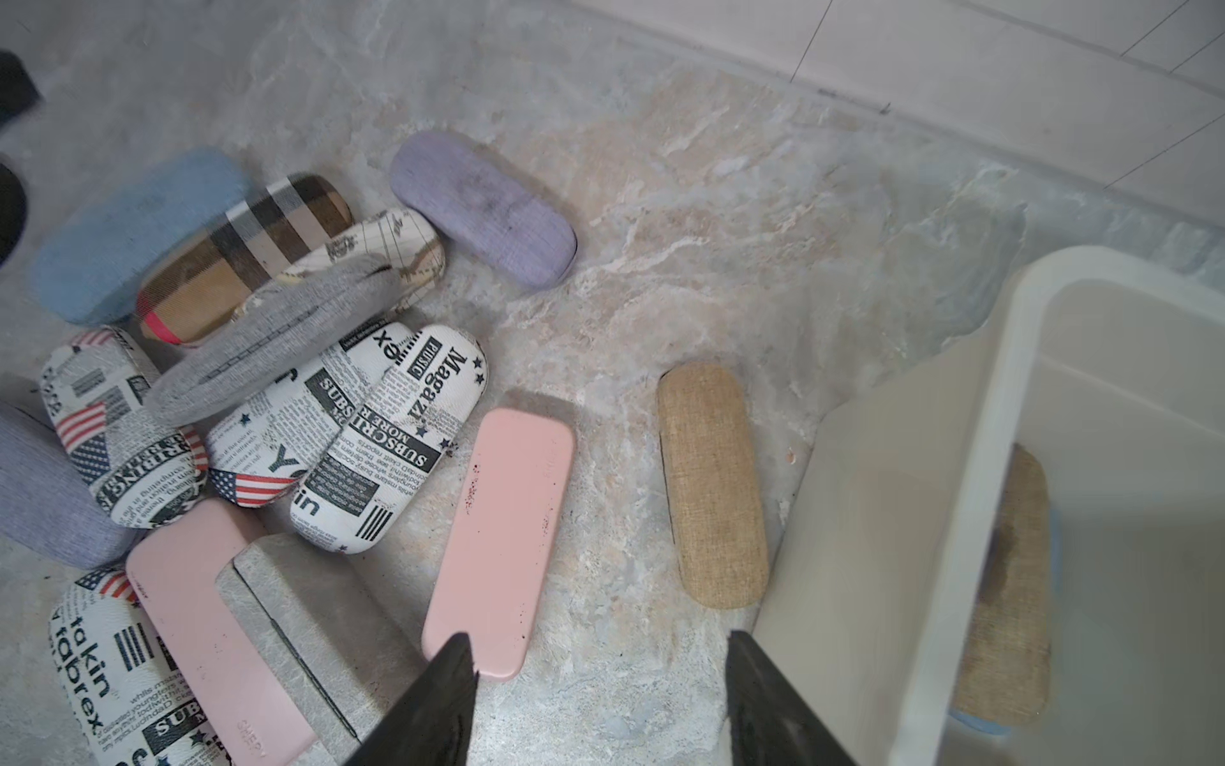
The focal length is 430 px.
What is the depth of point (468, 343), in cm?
31.4
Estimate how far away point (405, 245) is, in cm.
33.1
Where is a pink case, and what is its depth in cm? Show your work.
Location: (504, 528)
Edges: (451, 530), (549, 556)
Apparent span = sqrt((549 - 451)^2 + (556 - 530)^2) = 101 px
Real span: about 7.0 cm
Distance from the camera = focal length * real span / apparent span = 430 * 7.0 / 101 = 29.8 cm
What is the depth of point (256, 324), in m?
0.26
